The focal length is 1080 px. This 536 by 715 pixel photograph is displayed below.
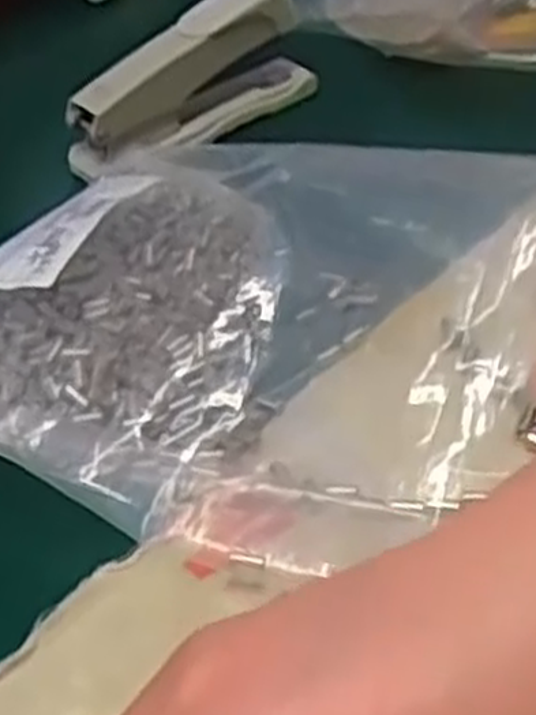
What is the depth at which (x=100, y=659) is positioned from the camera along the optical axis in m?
0.286

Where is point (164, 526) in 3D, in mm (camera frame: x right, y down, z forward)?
(-30, 48, 308)

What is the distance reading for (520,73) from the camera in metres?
0.476

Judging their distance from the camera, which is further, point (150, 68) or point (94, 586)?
point (150, 68)

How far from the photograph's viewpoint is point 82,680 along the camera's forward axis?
0.281 m

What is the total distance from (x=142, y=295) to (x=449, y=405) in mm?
154

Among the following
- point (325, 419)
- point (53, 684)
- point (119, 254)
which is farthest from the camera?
point (119, 254)

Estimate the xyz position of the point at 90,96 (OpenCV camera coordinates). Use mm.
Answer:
(-77, -113, 471)

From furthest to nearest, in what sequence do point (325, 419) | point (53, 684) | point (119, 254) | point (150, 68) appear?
point (150, 68) → point (119, 254) → point (325, 419) → point (53, 684)

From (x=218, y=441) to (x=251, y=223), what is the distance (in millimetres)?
110

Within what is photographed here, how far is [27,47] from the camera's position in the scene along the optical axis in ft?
1.998

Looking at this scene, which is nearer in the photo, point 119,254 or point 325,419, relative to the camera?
point 325,419

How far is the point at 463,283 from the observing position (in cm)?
37.4

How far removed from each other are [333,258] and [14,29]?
290 millimetres

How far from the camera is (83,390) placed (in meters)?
0.358

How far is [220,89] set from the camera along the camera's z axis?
1.669 feet

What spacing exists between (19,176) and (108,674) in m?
0.417

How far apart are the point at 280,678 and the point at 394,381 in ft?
0.608

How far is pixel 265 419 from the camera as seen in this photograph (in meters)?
0.350

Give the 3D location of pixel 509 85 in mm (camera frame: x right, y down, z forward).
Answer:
(106, -119, 481)

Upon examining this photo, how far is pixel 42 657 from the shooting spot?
28.8 centimetres

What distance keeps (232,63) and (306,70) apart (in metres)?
0.041

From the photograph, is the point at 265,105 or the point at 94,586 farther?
the point at 265,105
